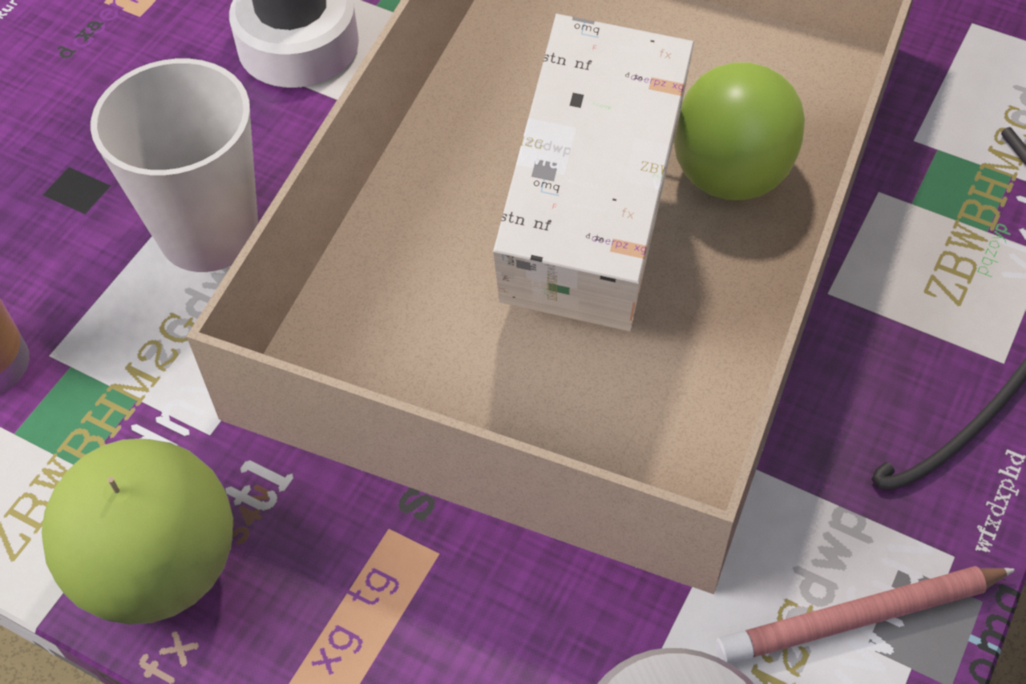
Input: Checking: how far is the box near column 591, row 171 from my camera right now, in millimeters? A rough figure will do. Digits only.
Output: 635
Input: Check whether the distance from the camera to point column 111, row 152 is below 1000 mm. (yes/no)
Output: yes
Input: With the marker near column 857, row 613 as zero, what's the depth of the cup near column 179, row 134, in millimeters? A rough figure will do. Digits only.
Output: 119
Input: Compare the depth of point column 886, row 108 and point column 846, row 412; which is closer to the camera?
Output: point column 846, row 412
